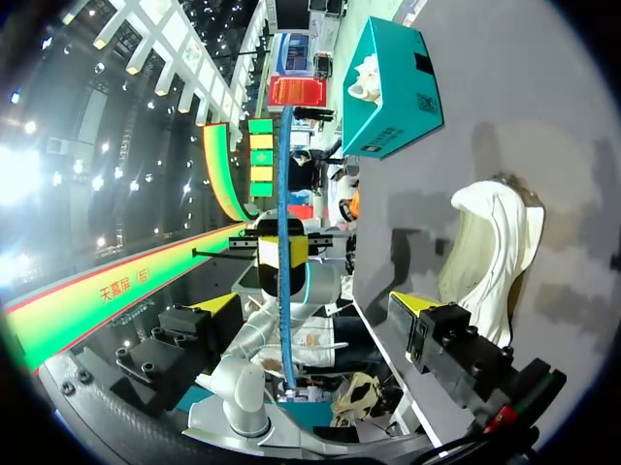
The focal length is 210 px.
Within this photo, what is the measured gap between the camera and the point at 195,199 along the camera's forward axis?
270.76 inches

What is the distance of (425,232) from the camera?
16.04 inches

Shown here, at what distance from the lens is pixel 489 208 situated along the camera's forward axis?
0.456ft

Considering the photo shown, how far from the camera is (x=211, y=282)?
23.309 feet

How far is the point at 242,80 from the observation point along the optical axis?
692.5 cm

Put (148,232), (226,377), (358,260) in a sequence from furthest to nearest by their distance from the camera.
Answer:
(148,232) > (358,260) > (226,377)

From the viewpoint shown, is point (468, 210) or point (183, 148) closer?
point (468, 210)

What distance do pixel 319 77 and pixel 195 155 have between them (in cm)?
536.2

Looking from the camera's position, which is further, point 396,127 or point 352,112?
point 352,112

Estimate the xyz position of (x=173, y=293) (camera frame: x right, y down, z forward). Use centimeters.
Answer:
(-483.7, 241.1, 563.5)

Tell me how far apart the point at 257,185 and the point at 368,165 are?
768.7cm

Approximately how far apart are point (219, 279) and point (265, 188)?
4063mm

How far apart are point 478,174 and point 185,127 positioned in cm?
789.1

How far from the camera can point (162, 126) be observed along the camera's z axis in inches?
181.62

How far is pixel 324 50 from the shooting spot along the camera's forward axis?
204.38 inches

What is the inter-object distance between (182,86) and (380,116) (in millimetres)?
7784

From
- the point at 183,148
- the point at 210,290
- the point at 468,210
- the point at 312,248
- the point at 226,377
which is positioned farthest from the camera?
the point at 210,290

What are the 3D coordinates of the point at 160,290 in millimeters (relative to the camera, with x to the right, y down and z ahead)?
(-4903, 2148, 5037)

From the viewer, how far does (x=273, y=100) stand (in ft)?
22.212

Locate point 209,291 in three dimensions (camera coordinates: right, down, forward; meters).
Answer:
(-4.060, 2.647, 7.016)

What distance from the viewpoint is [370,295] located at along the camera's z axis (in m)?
0.734

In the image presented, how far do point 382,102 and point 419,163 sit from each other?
0.629 feet

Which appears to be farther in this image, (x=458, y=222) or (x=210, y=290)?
(x=210, y=290)
